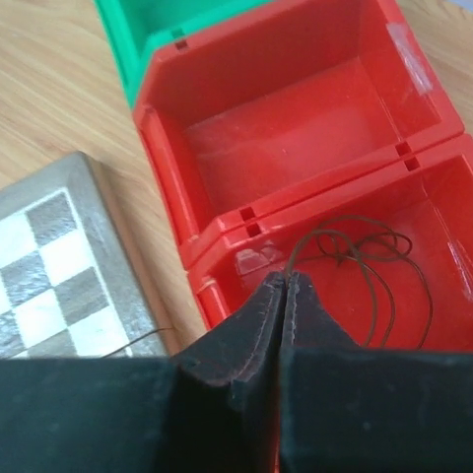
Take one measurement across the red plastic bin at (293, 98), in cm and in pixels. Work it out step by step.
Real span ≈ 17.9 cm
Opposite edges: (154, 168), (415, 40)
Apparent span = √((415 - 154)² + (168 - 40)²) = 291 px
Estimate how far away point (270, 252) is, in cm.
25.7
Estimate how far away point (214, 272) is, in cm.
24.6
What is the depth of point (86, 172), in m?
0.30
